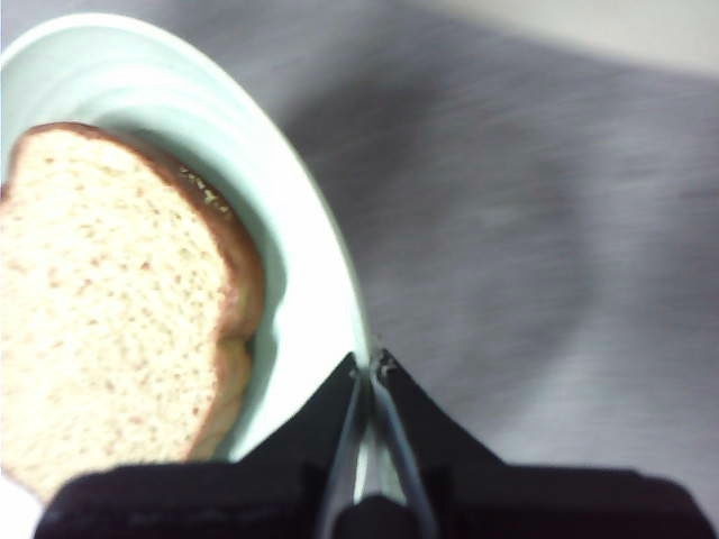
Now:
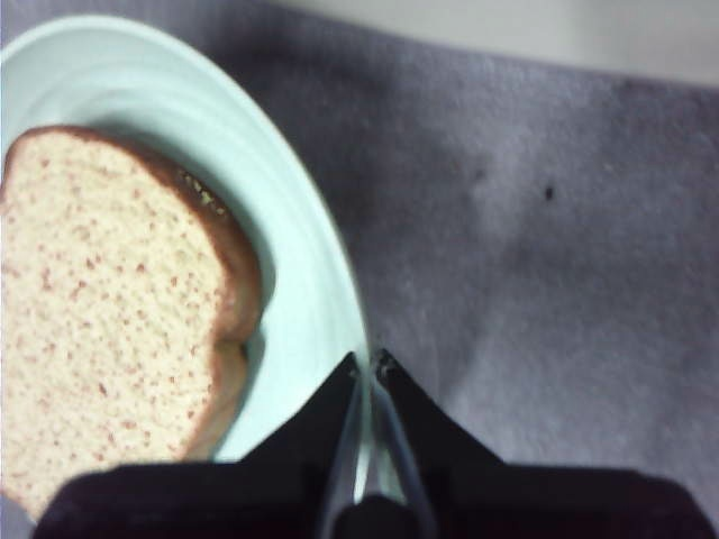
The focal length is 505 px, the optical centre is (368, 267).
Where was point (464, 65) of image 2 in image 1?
[612, 80]
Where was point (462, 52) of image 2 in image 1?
[611, 69]
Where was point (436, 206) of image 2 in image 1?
[575, 197]
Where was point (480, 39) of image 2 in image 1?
[633, 59]
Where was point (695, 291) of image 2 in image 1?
out of view
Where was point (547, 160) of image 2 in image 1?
[682, 164]
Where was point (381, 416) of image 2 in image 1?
on the gripper
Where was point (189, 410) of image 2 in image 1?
moved
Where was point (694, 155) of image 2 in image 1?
out of view
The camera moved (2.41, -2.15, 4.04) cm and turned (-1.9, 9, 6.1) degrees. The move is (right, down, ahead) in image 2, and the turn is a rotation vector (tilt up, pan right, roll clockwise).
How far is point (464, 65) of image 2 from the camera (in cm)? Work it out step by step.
In image 1: (612, 80)
Lens distortion: small
With the camera's turn undone = (612, 80) rotated by (1.9, -9, -6.1) degrees = (502, 52)
Shift in x = 502 - 464 = 38 px
Pixels from centre = 502 - 368 = 134 px
Depth = (focal length * move right - pixels from centre * move ahead) / shift = (505 * 2.41 - 134 * 4.04) / 38 = (1217.05 - 541.36) / 38 = 675.69 / 38 = 17.8 cm
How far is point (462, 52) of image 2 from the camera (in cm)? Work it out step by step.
In image 1: (611, 69)
Lens distortion: small
With the camera's turn undone = (611, 69) rotated by (1.9, -9, -6.1) degrees = (500, 42)
Shift in x = 500 - 462 = 38 px
Pixels from centre = 500 - 368 = 132 px
Depth = (focal length * move right - pixels from centre * move ahead) / shift = (505 * 2.41 - 132 * 4.04) / 38 = (1217.05 - 533.28) / 38 = 683.77 / 38 = 18.0 cm
